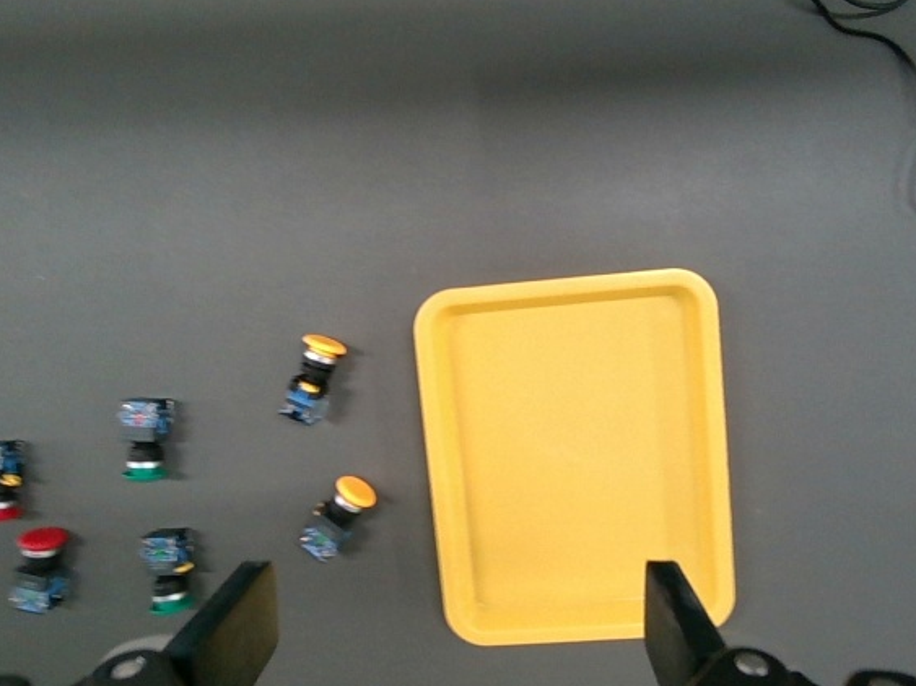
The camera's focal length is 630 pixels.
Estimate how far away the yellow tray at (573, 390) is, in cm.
57.3
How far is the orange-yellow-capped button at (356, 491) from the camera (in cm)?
60.2
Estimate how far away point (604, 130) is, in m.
0.566
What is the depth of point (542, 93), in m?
0.567
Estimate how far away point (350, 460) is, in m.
0.614
